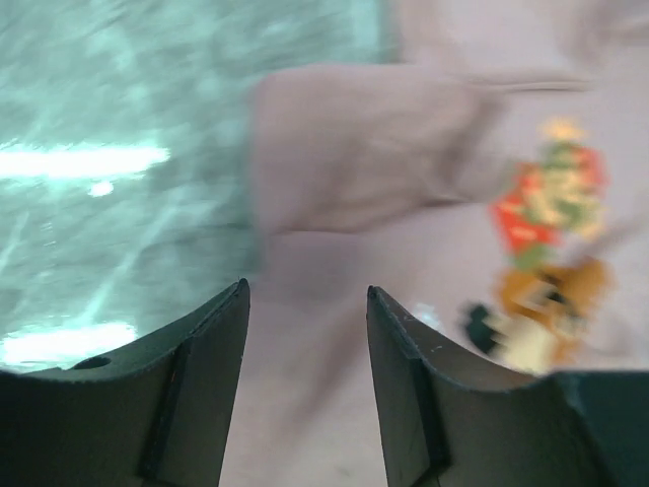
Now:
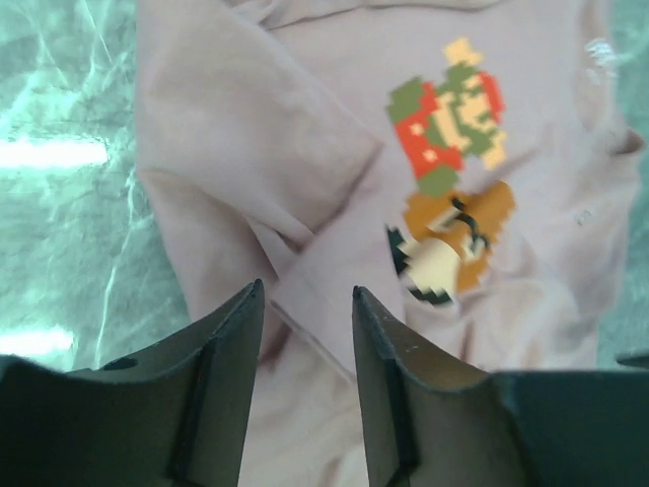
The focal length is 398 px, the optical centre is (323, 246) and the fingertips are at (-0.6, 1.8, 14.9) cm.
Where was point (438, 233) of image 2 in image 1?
[531, 312]
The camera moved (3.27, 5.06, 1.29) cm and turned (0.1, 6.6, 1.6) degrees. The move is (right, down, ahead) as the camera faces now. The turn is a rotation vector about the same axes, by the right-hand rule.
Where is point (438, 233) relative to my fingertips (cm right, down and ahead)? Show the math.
Same point in image 1: (531, 312)
Lens distortion: small
Corrected for the turn = (531, 312) rotated by (-0.1, -6.6, -1.6) degrees = (477, 304)
Parallax in y = 304 - 233 = 71 px
Pixels from centre = 304 - 246 = 58 px
Depth = (focal length · move down - pixels from centre · move ahead) / parallax = (398 · 5.06 - 58 · 1.29) / 71 = (2013.88 - 74.82) / 71 = 1939.06 / 71 = 27.3 cm
Right of the camera = (x - centre x) · depth / focal length = (438 - 323) · 27.3 / 398 = 7.9 cm
Down from the camera = (y - centre y) · depth / focal length = (233 - 246) · 27.3 / 398 = -0.9 cm
Offset = (right, down, depth) - fingertips = (7.9, -0.9, 27.3) - (-0.6, 1.8, 14.9) = (8.5, -2.7, 12.4) cm
Between the fingers? no
